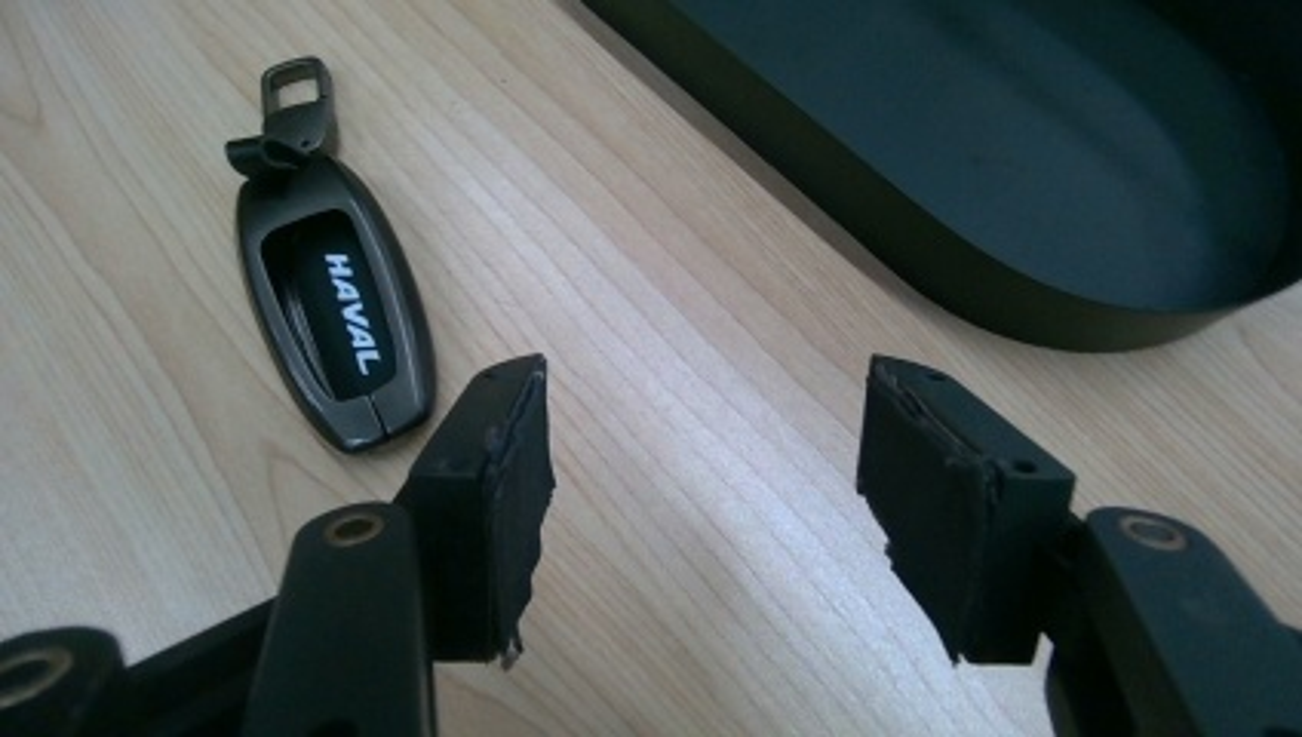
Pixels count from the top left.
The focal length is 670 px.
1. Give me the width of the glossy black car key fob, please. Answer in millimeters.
39 millimeters
